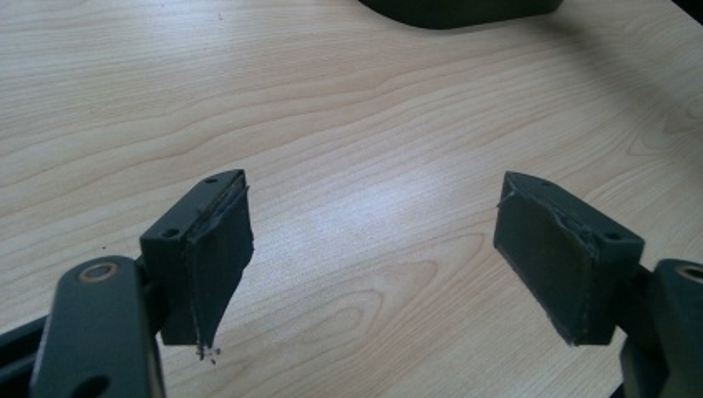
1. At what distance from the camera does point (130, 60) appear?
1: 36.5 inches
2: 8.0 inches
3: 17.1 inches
2
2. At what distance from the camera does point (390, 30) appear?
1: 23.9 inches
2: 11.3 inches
2
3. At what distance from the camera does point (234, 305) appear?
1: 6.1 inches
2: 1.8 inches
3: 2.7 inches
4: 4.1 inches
1
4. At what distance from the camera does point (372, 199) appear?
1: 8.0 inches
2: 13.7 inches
1
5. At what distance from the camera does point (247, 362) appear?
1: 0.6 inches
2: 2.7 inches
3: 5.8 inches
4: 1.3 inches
3
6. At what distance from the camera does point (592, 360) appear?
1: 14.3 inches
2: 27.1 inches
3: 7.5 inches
3
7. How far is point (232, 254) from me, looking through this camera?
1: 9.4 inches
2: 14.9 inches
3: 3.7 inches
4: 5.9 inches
3
